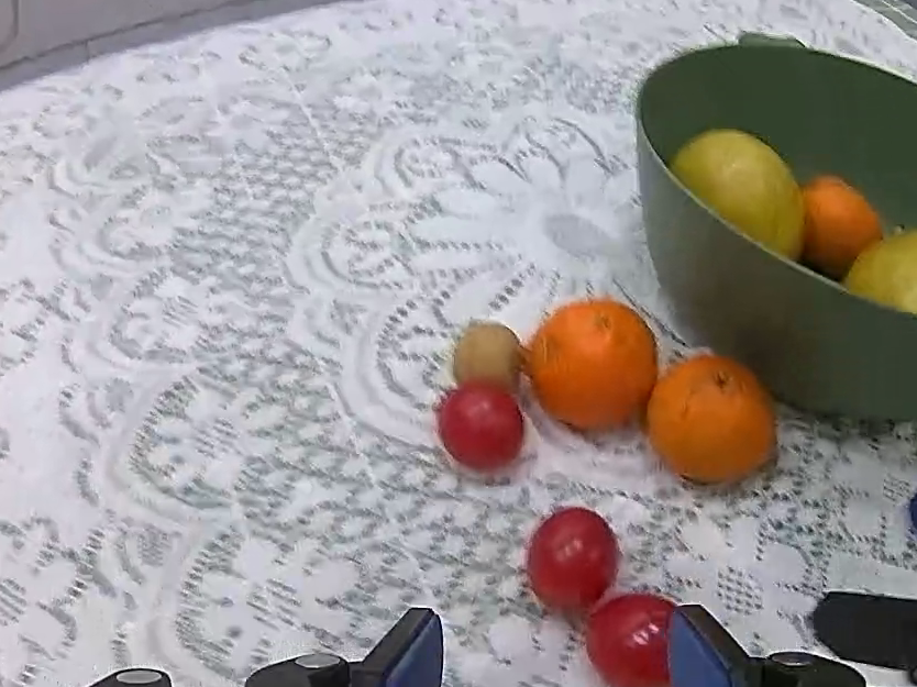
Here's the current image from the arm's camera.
Stitching this image onto the right end of a panorama, would the green bowl at x=833, y=354 sit nearer the stitch line than the far edge?
(1) yes (2) no
-> 2
If the robot collected items in top-down order as shown in the photo, which of the small brown fruit at x=485, y=354 or the small red tomato at x=571, y=557 would be collected later?
(1) the small red tomato (2) the small brown fruit
-> 1
